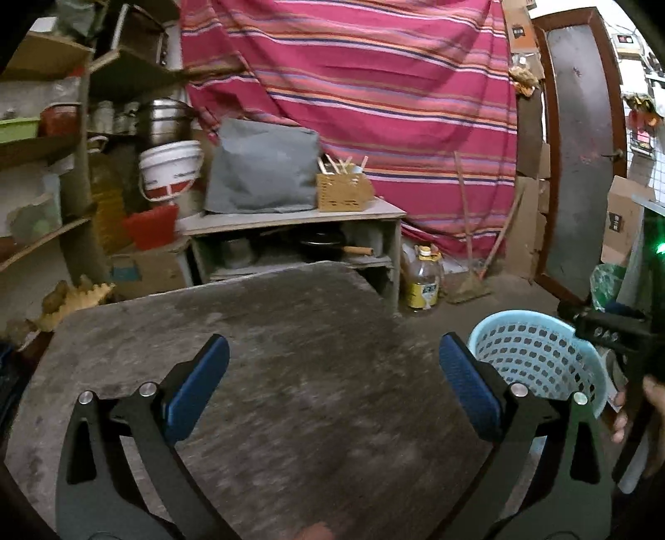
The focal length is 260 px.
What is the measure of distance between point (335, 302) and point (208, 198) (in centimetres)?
82.0

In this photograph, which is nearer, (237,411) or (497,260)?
(237,411)

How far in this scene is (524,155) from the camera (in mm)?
1192

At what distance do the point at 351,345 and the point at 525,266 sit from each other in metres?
1.69

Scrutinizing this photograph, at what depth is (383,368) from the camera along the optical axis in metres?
0.29

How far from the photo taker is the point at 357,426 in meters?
0.22

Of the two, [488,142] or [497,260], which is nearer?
[488,142]

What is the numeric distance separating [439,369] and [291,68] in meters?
1.23

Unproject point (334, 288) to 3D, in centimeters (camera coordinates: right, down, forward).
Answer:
(0.5, 4.2, 47.5)

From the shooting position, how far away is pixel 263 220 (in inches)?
32.06

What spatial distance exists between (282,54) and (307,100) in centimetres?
28.0

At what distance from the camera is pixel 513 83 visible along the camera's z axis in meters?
1.00

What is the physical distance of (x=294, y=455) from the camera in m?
0.19

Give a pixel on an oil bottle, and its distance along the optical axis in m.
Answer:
(422, 278), 1.156 m

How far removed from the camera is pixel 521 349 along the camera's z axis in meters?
0.35

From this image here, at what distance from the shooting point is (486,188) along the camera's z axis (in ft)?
4.16

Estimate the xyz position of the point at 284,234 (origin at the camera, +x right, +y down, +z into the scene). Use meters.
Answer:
(-0.224, -0.147, 1.184)
